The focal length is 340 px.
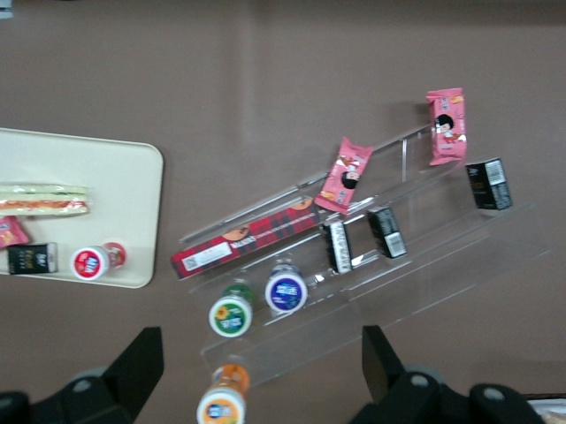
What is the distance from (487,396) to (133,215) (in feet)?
2.08

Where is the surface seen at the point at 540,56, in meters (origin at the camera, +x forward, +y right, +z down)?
(0.615, 0.462, -0.284)

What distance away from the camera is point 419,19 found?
0.61 metres

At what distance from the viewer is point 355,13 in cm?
61.2

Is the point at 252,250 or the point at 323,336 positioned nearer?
the point at 252,250

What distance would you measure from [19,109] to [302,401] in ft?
2.48

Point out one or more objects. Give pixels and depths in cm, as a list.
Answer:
- sandwich (44, 199): 57.7 cm

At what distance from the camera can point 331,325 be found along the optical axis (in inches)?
25.00

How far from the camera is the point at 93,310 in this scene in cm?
63.4

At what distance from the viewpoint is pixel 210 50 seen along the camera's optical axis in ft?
2.02

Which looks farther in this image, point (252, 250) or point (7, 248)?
point (7, 248)

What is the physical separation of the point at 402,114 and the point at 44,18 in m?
0.67

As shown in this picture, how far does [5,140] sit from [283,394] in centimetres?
69.9

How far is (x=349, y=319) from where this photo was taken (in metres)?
0.64

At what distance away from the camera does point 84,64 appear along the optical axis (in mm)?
615

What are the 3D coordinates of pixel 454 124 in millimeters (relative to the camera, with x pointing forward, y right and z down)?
(554, 274, -145)

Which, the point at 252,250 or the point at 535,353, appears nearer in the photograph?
the point at 252,250

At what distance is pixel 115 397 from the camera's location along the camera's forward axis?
0.10 metres
